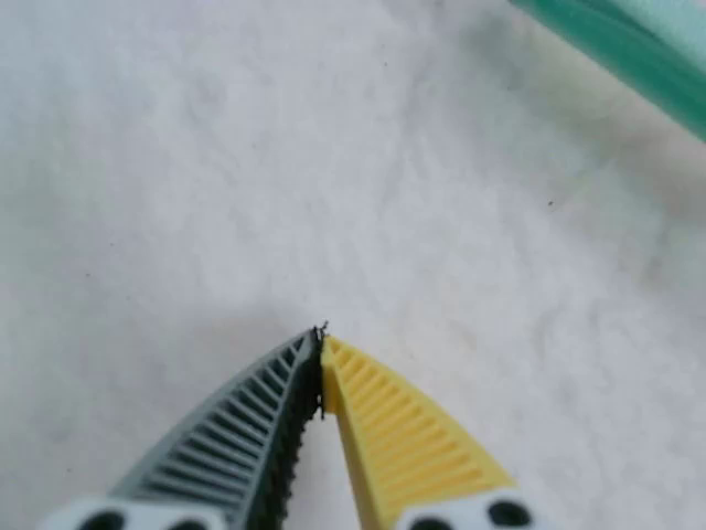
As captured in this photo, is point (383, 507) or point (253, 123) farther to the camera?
point (253, 123)

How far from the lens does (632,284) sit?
136mm

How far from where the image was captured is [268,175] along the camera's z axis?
0.485 ft

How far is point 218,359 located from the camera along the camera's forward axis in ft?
0.461

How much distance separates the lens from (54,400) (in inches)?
5.61

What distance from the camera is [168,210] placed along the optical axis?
0.148 metres

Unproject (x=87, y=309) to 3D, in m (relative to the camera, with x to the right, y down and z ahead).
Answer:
(-0.077, 0.013, 0.146)

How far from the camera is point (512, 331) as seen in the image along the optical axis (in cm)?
13.6

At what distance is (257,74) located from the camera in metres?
0.153

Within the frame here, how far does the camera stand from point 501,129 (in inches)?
5.70

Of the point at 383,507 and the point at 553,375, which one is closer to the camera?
the point at 383,507

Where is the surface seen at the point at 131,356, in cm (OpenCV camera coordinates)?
(-6.3, 2.6, 14.2)

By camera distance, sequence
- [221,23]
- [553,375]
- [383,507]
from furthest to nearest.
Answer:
1. [221,23]
2. [553,375]
3. [383,507]

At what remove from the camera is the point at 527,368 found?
0.134 m

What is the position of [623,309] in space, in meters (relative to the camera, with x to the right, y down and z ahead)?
(0.073, 0.012, 0.135)

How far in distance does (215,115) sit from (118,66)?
36 mm

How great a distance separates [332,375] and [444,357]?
36 millimetres

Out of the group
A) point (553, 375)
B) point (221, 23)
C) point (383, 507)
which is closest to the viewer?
point (383, 507)

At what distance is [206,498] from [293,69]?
12.1 cm

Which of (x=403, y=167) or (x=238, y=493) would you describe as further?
(x=403, y=167)

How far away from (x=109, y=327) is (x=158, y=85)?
7.5cm

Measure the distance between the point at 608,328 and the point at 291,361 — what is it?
8.5 cm

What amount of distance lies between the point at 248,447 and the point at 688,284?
121 mm
